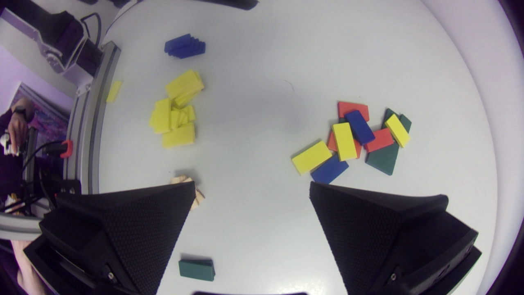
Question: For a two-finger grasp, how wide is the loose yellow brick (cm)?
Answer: 2.3

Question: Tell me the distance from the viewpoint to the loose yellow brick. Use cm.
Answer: 19.7

